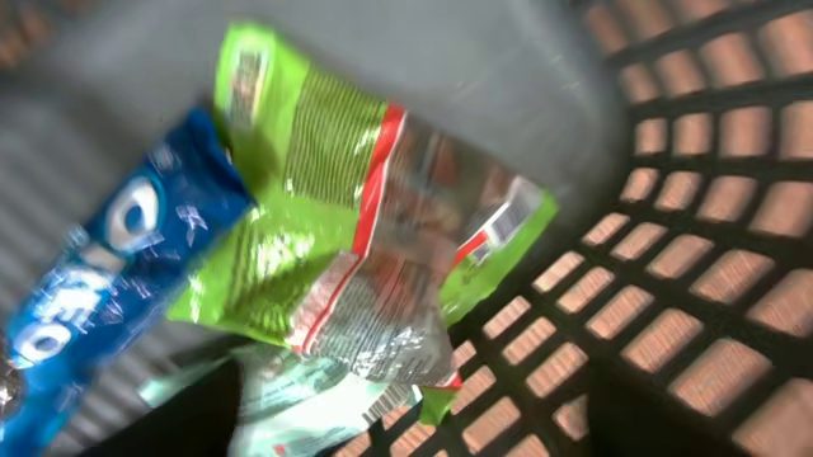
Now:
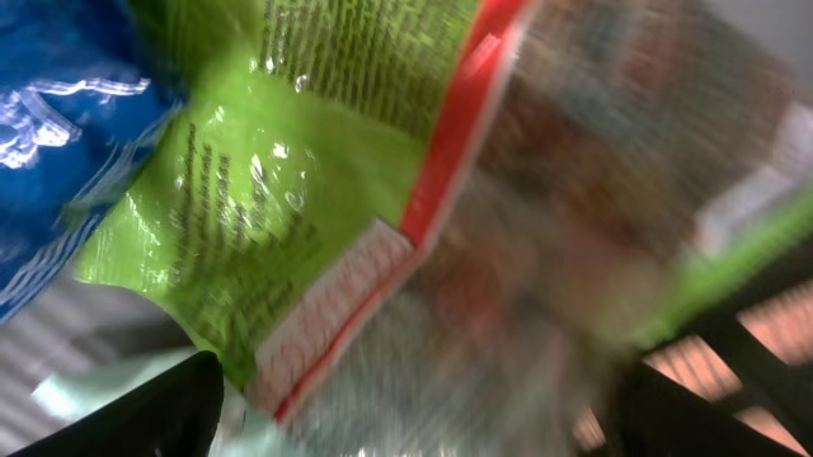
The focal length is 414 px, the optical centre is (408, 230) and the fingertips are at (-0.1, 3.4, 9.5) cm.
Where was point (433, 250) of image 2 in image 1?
[368, 255]
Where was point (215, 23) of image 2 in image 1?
[253, 167]
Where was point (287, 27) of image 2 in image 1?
[294, 171]
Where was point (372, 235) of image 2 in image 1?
[339, 257]
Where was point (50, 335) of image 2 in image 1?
[138, 362]
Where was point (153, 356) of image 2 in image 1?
[201, 363]
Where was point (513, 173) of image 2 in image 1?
[397, 216]
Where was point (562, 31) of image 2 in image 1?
[404, 162]
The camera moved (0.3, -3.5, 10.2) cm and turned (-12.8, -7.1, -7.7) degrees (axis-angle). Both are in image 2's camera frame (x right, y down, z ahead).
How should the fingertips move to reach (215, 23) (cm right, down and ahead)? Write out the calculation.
Match in image 1: (253, 167)
Lens distortion: small
With the camera's turn undone = (253, 167) rotated by (12.8, 7.1, 7.7) degrees = (317, 54)
Disparity in x = 317 − 215 = 102 px
Pixels from centre = 317 − 408 = -91 px
Depth = (focal length × move right − pixels from centre × move ahead) ÷ disparity = (414 × 0.3 − (-91) × 10.2) ÷ 102 = (124.2 − (-928.2)) ÷ 102 = 1052.4 ÷ 102 = 10.3 cm
Right of the camera = (x − centre x) × depth ÷ focal length = (215 − 408) × 10.3 ÷ 414 = -4.8 cm
Down from the camera = (y − centre y) × depth ÷ focal length = (23 − 230) × 10.3 ÷ 414 = -5.2 cm
From the fingertips = (right, down, depth) − fingertips = (-4.8, -5.2, 10.3) − (-0.1, 3.4, 9.5) = (-4.7, -8.6, 0.8) cm
Would the fingertips close on that exact spot? no
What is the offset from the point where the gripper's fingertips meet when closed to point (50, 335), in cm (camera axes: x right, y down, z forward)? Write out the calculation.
Match in image 1: (138, 362)
Lens distortion: small
With the camera's turn undone = (138, 362) rotated by (12.8, 7.1, 7.7) degrees = (206, 230)
Disparity in x = 206 − 50 = 156 px
Pixels from centre = 206 − 408 = -202 px
Depth = (focal length × move right − pixels from centre × move ahead) ÷ disparity = (414 × 0.3 − (-202) × 10.2) ÷ 156 = (124.2 − (-2060.4)) ÷ 156 = 2184.6 ÷ 156 = 14.0 cm
Right of the camera ≈ -12.3 cm
Down from the camera ≈ 3.6 cm
From the fingertips = (right, down, depth) − fingertips = (-12.3, 3.6, 14.0) − (-0.1, 3.4, 9.5) = (-12.2, 0.2, 4.5) cm
Would the fingertips close on that exact spot? no
